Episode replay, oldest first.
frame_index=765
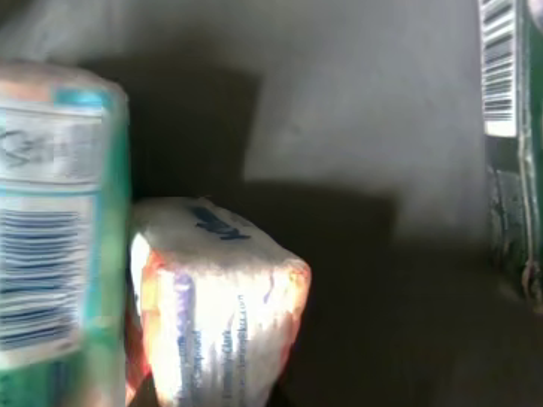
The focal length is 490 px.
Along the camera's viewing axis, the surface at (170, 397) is 6.9 centimetres out.
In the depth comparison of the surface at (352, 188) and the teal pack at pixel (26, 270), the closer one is the teal pack at pixel (26, 270).
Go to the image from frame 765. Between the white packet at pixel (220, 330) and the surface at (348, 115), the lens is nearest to the white packet at pixel (220, 330).
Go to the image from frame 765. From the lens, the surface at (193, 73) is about 11.3 centimetres away.
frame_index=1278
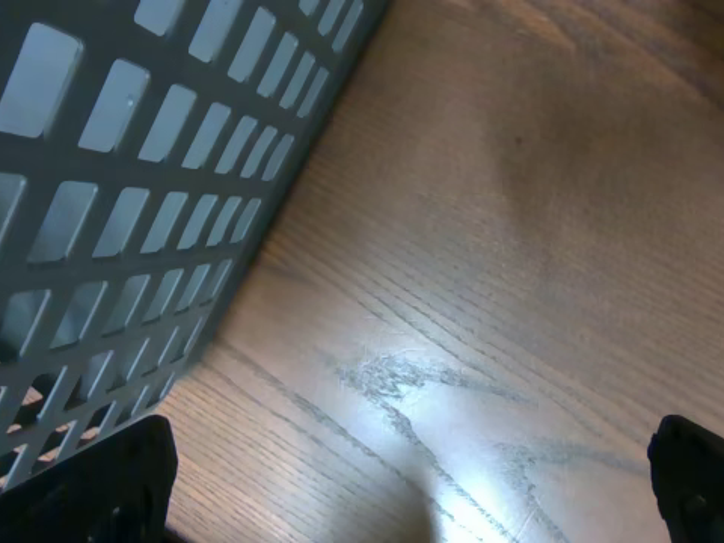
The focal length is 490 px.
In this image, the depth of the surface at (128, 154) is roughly 15.9 centimetres.
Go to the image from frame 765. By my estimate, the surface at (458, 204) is 11.2 centimetres from the camera.
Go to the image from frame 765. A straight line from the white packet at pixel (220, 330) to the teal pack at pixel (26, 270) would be 3.7 centimetres long.
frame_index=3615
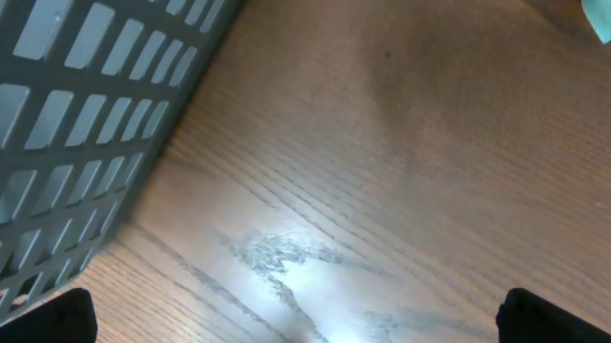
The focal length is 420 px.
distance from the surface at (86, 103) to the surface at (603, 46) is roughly 28.3 centimetres
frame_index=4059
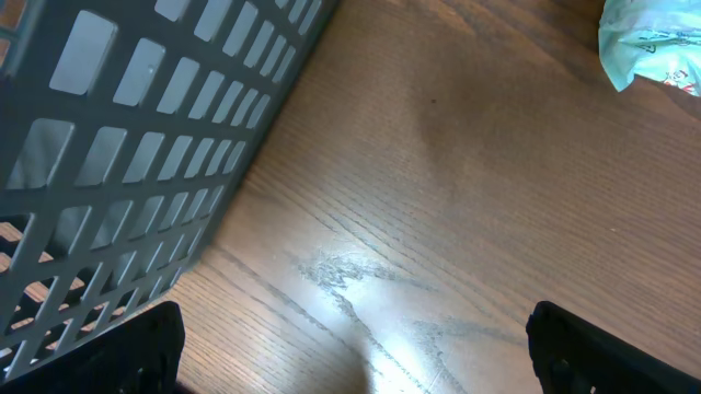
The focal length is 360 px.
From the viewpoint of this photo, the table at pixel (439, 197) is 27.0 centimetres away.
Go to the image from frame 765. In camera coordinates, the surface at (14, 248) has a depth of 7.8 centimetres.
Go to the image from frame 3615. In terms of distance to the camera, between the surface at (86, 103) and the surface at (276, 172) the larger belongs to the surface at (276, 172).
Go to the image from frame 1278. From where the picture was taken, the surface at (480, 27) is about 26.8 centimetres away.
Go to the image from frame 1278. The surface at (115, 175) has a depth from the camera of 16.0 centimetres.
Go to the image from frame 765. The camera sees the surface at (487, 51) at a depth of 10.2 centimetres.
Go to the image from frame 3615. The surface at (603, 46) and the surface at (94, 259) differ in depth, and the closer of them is the surface at (603, 46).
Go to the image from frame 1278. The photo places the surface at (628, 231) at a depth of 24.8 centimetres.
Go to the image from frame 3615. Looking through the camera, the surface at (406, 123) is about 26.9 centimetres away.
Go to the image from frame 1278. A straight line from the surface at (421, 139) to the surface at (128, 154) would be 16.7 centimetres long.
